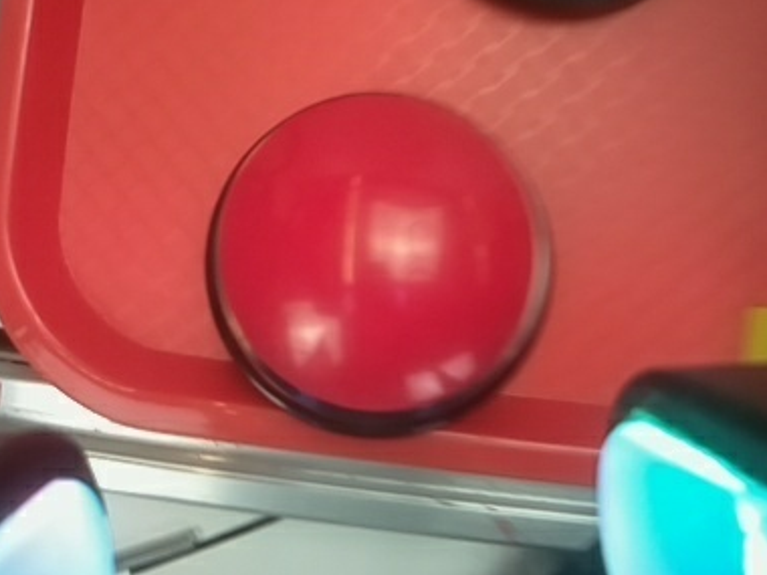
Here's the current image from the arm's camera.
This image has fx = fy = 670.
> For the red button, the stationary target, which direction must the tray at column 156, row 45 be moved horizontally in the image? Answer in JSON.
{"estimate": "right"}
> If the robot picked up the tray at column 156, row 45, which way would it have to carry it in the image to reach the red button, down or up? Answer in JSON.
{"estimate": "down"}
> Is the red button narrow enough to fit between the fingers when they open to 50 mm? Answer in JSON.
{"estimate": false}
